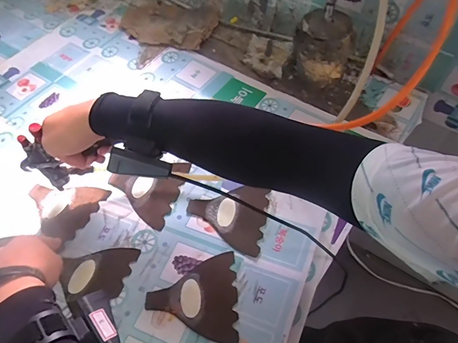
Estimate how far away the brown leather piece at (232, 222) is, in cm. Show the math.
Edge pixels: (186, 208), (267, 207)
Physical span ≈ 12.3 cm
Span in pixels = √((267 - 186)² + (208 - 207)²) = 81 px
Focal length ≈ 340 px
Distance from the camera = focal length × physical span / span in pixels = 340 × 12.3 / 81 = 51.6 cm
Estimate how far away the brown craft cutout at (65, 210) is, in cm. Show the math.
Edge pixels: (29, 192), (111, 192)
Physical span ≈ 13.1 cm
Span in pixels = 111 - 29 = 82 px
Distance from the camera = focal length × physical span / span in pixels = 340 × 13.1 / 82 = 54.3 cm
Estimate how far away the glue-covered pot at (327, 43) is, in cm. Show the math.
Edge pixels: (321, 8), (321, 88)
Physical span ≈ 14.6 cm
Span in pixels = 88 - 8 = 80 px
Distance from the camera = focal length × physical span / span in pixels = 340 × 14.6 / 80 = 62.0 cm
